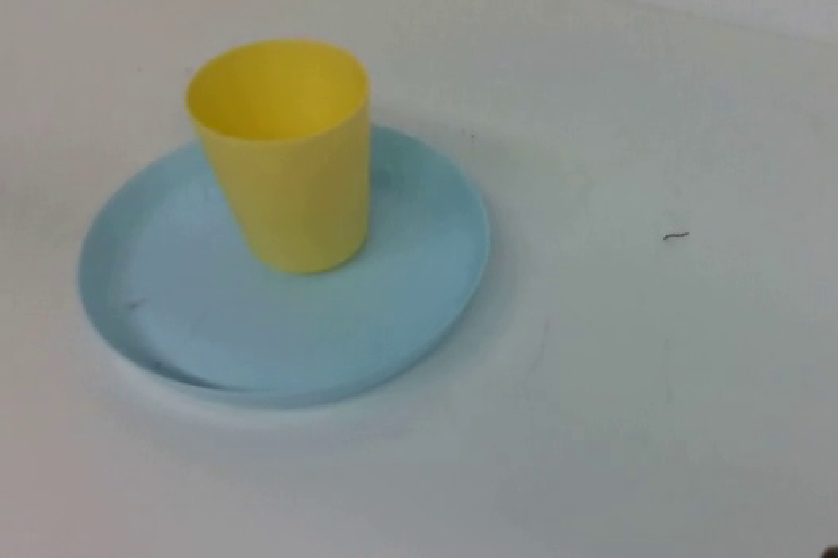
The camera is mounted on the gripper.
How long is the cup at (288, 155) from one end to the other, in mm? Around 101 millimetres
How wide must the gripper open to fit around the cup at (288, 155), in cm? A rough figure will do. Around 7 centimetres
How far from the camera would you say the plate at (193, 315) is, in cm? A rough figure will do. Around 44 centimetres
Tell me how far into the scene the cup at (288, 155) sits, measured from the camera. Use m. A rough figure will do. Around 0.39 metres
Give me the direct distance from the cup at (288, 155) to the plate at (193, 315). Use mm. Around 99 millimetres
